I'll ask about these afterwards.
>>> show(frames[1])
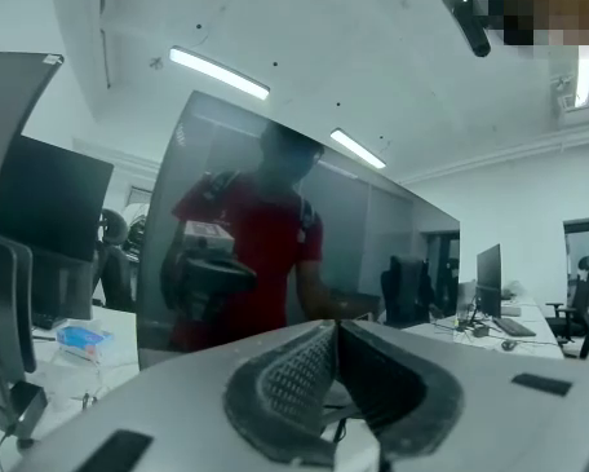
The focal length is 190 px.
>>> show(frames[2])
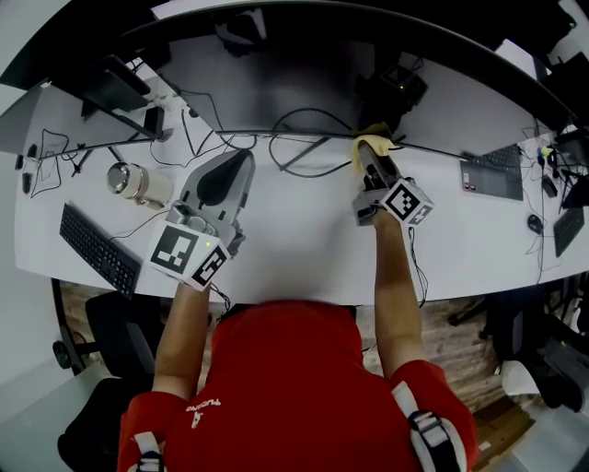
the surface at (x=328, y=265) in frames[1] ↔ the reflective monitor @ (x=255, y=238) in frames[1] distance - 99 millimeters.
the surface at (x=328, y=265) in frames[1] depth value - 240 millimeters.
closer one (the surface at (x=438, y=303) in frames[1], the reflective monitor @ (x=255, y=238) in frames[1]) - The reflective monitor @ (x=255, y=238) in frames[1].
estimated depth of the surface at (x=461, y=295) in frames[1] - 1016 millimeters.
